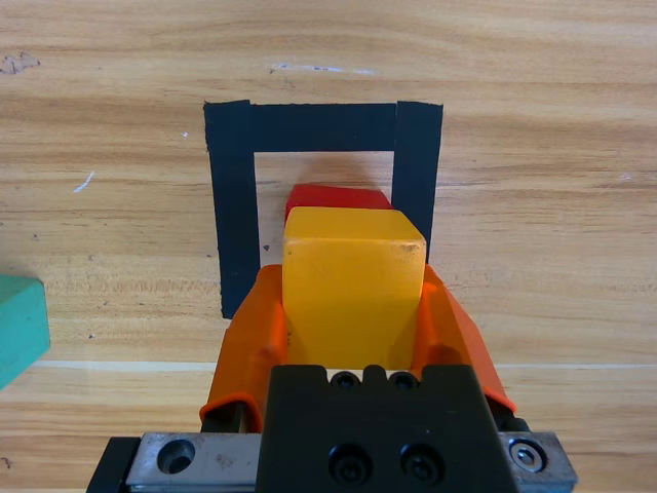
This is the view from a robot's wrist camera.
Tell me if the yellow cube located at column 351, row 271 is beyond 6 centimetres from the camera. Yes
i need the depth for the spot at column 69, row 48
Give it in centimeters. 16.5 centimetres
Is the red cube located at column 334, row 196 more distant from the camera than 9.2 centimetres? Yes
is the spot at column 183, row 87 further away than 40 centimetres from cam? No
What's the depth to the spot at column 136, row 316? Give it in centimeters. 20.6 centimetres
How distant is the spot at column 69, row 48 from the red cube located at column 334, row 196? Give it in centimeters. 12.6 centimetres
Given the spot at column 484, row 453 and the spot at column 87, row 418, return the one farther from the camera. The spot at column 87, row 418
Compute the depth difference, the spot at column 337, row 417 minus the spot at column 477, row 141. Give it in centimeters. -10.5 centimetres
